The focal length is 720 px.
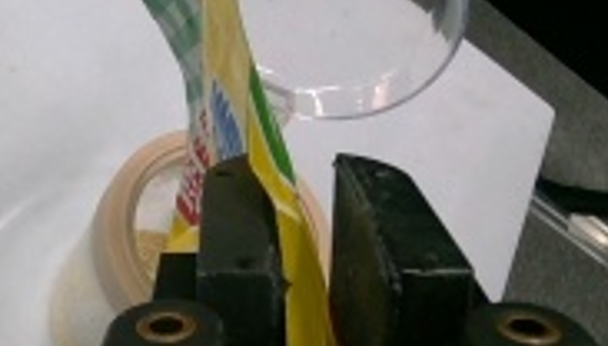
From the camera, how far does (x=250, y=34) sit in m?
0.243

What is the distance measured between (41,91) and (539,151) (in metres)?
0.309

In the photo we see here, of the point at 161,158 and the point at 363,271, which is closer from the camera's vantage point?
the point at 363,271

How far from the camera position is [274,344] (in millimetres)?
82

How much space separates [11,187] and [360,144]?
19.1 cm

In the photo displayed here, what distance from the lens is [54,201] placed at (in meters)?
0.308

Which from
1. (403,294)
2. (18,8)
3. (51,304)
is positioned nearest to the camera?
(403,294)

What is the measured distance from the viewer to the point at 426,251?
83mm

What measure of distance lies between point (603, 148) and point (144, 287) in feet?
5.148

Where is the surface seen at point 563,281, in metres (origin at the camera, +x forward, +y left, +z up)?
(1.418, -0.488, -0.207)

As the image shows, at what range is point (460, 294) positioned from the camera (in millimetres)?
79

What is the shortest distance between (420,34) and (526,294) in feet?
4.001

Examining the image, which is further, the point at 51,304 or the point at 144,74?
the point at 144,74

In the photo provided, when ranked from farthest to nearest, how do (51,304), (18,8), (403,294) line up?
(18,8) → (51,304) → (403,294)

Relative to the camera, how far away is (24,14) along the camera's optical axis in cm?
34.2

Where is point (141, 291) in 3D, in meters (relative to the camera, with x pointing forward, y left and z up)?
(0.209, 0.049, -0.035)

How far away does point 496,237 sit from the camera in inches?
16.71

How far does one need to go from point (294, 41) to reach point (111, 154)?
13.1 centimetres

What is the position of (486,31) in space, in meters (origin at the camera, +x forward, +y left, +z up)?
(1.507, -0.361, 0.282)

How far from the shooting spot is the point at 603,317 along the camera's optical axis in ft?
4.686

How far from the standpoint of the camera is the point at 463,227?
16.37 inches

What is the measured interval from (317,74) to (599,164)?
4.849ft

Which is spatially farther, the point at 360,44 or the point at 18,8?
the point at 18,8
